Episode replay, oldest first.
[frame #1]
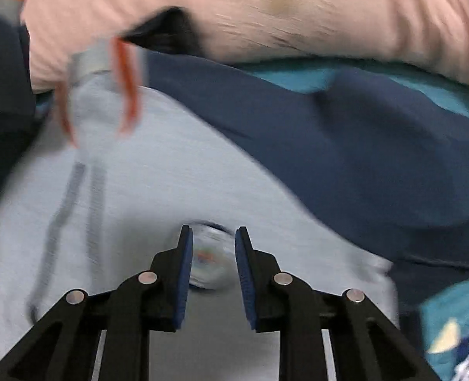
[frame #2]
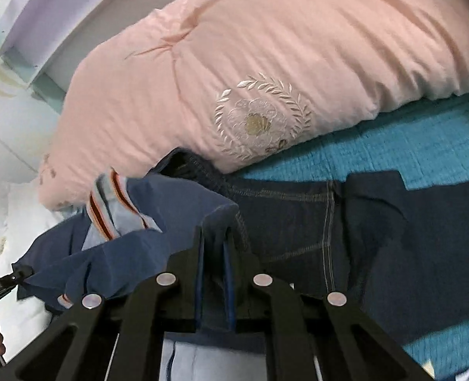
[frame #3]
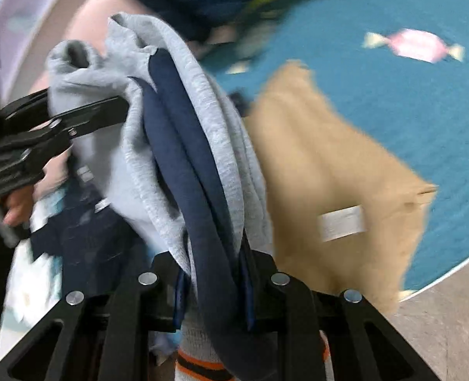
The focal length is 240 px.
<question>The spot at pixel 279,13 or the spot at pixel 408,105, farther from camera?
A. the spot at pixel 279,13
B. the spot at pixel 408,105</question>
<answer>A. the spot at pixel 279,13</answer>
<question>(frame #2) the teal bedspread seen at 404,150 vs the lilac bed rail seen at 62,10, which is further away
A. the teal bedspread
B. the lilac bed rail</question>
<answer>B. the lilac bed rail</answer>
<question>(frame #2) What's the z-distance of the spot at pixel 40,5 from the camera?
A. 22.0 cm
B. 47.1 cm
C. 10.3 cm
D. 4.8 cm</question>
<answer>B. 47.1 cm</answer>
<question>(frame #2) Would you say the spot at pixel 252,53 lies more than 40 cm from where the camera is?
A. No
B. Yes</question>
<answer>A. No</answer>
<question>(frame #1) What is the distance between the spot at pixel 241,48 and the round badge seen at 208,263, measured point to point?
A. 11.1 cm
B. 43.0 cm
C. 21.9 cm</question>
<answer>C. 21.9 cm</answer>
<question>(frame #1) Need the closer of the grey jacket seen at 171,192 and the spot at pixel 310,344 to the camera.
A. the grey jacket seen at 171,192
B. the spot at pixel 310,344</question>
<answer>B. the spot at pixel 310,344</answer>
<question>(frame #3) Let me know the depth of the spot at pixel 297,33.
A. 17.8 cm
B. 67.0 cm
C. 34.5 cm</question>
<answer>C. 34.5 cm</answer>
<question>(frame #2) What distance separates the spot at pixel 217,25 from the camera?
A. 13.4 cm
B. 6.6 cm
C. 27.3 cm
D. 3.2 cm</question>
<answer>C. 27.3 cm</answer>
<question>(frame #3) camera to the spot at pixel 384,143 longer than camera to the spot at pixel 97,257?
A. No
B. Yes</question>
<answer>A. No</answer>
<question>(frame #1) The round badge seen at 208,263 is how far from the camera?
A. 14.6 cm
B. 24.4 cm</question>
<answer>A. 14.6 cm</answer>
